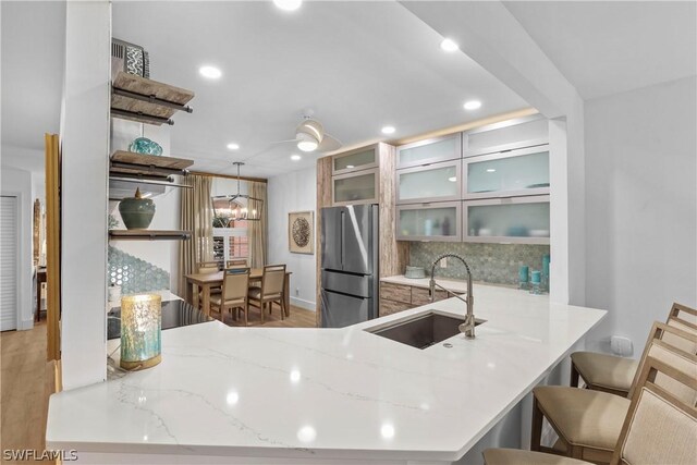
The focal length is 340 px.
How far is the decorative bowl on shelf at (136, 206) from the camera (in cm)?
130.6
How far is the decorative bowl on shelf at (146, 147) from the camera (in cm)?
139.1
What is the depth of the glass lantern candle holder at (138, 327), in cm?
114.7
